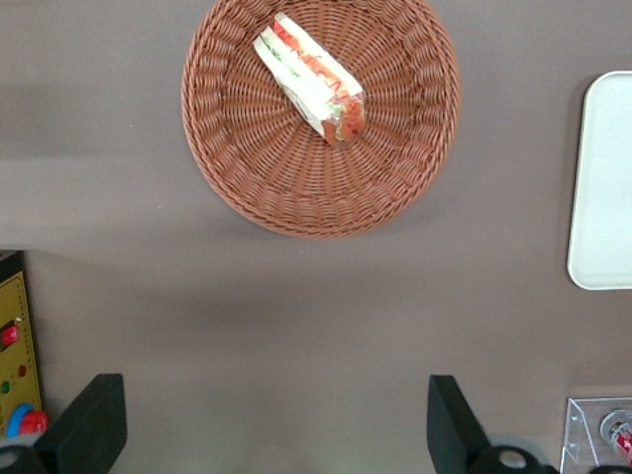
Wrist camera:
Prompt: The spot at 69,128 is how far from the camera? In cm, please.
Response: 59.4 cm

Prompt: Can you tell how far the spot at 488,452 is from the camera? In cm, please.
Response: 11.0 cm

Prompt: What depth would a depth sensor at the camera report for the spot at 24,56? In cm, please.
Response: 57.2 cm

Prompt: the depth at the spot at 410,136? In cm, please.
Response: 58.1 cm

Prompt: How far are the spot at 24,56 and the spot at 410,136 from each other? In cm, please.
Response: 44.5 cm

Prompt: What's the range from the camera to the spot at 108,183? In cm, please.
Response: 61.2 cm

